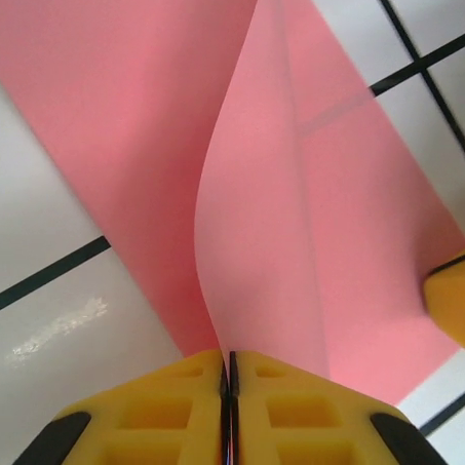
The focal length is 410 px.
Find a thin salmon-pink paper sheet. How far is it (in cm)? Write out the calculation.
Pixel: (196, 101)
Edges: (102, 227), (350, 62)
Apparent size = √((350 - 102)² + (227 - 62)²) = 298 px
Real size ≈ 9.4 cm
Depth = focal length · real size / apparent size = 410 · 9.4 / 298 = 12.9 cm
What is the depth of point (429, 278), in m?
0.128
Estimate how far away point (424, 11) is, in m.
0.137
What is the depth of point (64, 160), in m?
0.113
